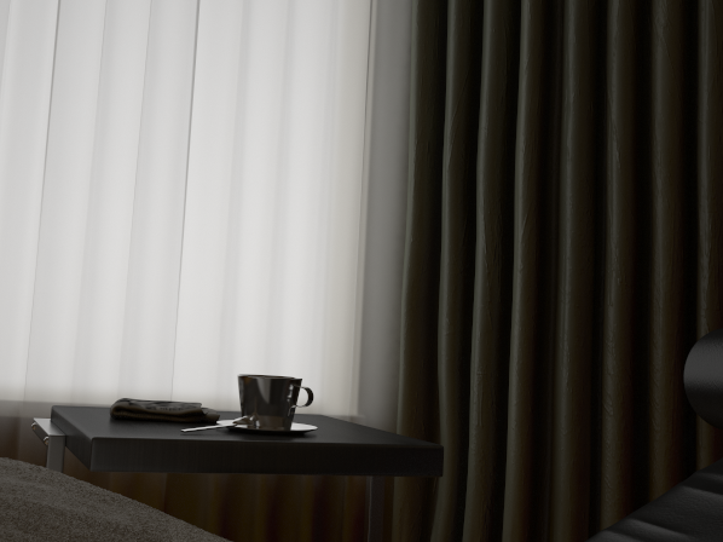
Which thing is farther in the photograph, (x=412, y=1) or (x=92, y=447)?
(x=412, y=1)

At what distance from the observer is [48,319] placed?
2.42m

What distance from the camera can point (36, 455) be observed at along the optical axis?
7.85 feet

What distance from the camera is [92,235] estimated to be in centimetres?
243

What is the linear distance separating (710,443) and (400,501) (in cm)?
70

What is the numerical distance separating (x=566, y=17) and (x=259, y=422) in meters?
1.26

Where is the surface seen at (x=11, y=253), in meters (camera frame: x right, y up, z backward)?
(-0.80, 0.04, -2.41)

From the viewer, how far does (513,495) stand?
2.29 m

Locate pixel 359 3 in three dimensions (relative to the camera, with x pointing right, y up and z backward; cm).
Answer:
(0, 67, -265)

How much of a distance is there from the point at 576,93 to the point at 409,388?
77 cm

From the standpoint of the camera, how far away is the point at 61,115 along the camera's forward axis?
2439 mm

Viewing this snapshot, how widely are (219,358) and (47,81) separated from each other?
0.77 m

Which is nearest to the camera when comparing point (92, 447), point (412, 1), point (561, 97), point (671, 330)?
point (92, 447)

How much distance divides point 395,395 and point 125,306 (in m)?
0.68

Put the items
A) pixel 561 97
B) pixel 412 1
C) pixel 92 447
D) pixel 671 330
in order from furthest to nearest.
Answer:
pixel 412 1 > pixel 561 97 > pixel 671 330 > pixel 92 447

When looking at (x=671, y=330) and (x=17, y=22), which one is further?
(x=17, y=22)

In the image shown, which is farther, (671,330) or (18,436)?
(18,436)

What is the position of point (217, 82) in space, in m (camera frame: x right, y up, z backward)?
(-0.35, 0.46, -2.56)

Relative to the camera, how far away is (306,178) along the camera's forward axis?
8.52 ft

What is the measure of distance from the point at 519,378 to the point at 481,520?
12.5 inches

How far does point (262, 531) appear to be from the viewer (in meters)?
2.49

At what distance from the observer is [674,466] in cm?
218

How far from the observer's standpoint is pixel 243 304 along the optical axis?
8.34 feet
